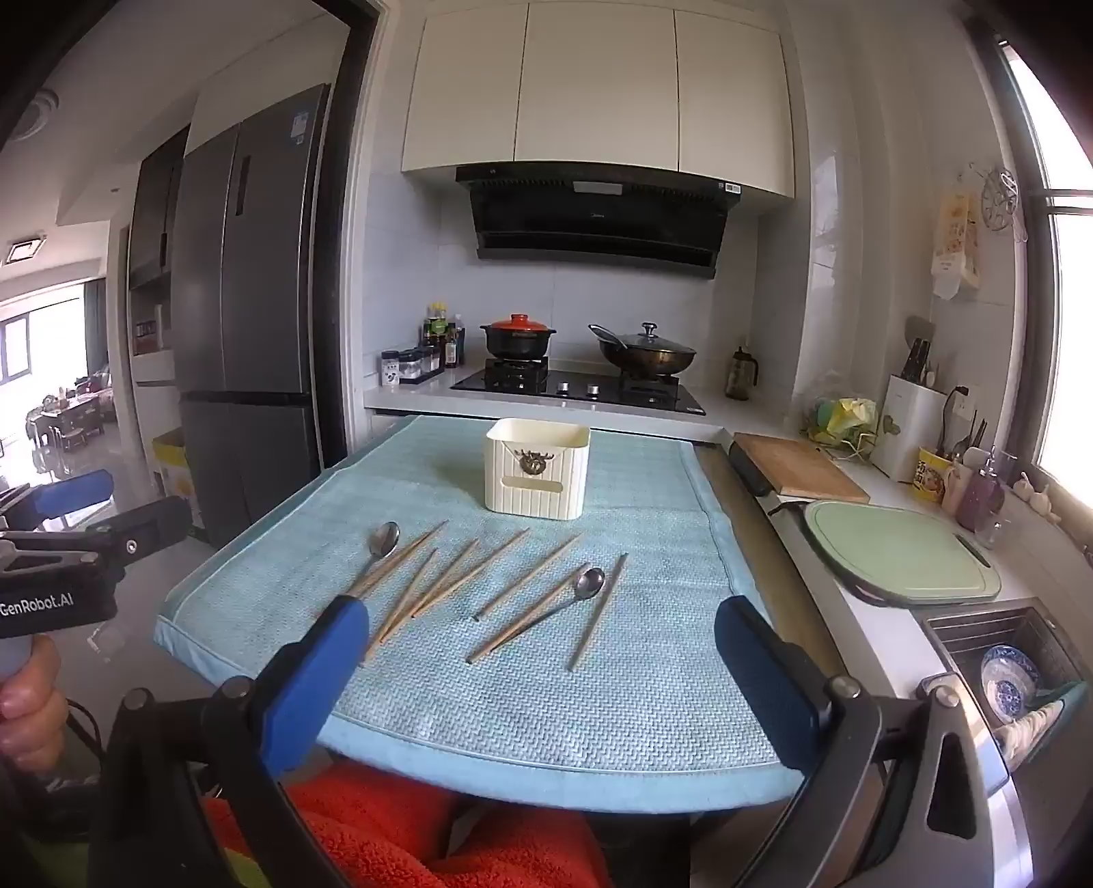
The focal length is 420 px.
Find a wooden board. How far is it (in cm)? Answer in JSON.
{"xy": [794, 466], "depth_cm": 73.8}
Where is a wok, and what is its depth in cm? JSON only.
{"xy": [647, 356], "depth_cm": 118.5}
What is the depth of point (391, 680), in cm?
35.5
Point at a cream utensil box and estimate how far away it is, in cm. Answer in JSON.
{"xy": [537, 464], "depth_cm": 64.3}
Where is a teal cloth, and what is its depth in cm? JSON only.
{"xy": [650, 729], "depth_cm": 32.3}
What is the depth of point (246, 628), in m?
0.380
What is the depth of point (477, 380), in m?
1.332
